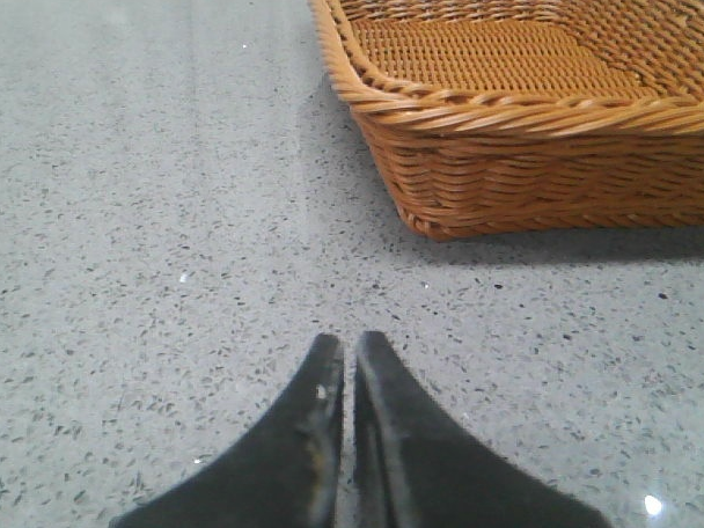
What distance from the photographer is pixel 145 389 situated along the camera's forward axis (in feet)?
0.546

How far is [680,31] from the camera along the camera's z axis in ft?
1.105

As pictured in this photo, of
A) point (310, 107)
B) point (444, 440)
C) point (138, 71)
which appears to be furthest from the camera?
point (138, 71)

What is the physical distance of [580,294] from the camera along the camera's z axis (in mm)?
207

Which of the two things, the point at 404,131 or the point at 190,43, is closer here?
the point at 404,131

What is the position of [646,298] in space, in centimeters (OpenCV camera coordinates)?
(10.5, 1.2, 20.7)

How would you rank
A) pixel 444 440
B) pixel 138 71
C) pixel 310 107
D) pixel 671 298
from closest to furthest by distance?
pixel 444 440 < pixel 671 298 < pixel 310 107 < pixel 138 71

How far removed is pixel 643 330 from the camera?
0.194 metres

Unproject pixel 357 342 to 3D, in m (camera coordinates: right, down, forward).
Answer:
(0.001, 0.014, 0.107)

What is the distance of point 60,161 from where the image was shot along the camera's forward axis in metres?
0.270

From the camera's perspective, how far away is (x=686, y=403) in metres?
0.170

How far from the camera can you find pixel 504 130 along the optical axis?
169 mm

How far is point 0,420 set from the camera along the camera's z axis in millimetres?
157

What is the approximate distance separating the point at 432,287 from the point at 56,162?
188mm

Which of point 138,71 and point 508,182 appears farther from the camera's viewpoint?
point 138,71

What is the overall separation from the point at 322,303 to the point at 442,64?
9.28 inches

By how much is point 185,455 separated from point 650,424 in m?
0.127

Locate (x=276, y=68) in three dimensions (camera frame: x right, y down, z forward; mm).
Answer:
(-52, -133, 384)

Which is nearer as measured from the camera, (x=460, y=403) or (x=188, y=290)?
(x=460, y=403)

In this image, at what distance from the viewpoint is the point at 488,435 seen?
0.520ft

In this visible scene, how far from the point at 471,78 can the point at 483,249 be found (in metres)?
0.166

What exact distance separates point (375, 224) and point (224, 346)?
88mm

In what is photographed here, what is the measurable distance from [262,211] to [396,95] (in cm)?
9.3
